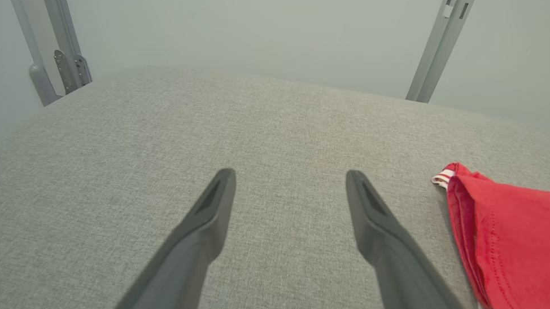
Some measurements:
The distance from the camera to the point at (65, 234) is 19.8 centimeters.
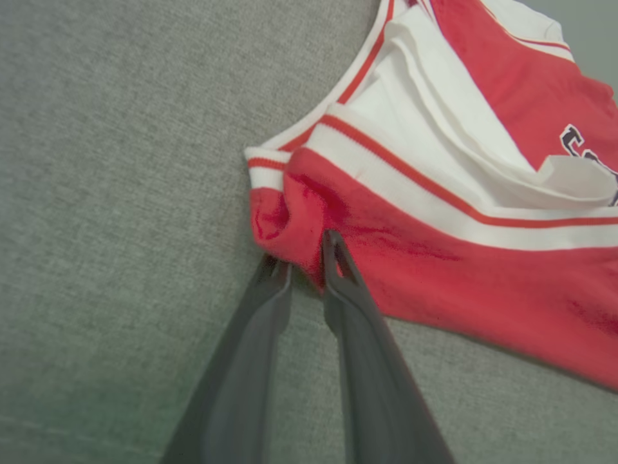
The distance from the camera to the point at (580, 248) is 14.6 centimeters.
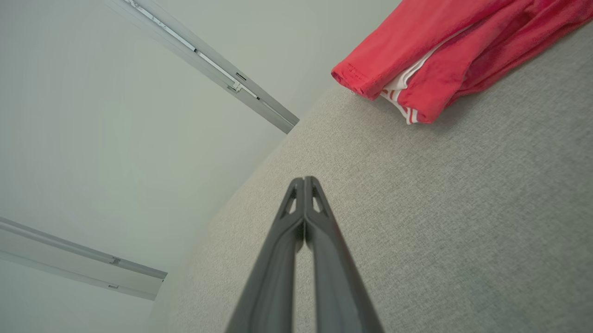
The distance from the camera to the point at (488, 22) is 17.1 centimeters.
